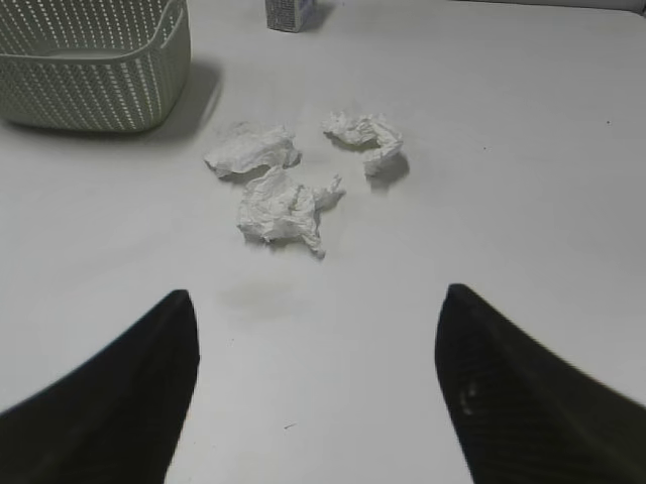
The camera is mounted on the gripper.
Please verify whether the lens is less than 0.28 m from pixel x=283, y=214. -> No
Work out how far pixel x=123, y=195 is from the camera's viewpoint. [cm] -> Roughly 41.1 cm
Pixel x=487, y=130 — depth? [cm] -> Roughly 45.6 cm
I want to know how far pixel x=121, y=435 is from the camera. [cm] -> Roughly 7.8 cm
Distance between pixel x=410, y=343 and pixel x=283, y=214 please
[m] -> Roughly 0.131 m
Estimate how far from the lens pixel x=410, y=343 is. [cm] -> Roughly 32.3 cm
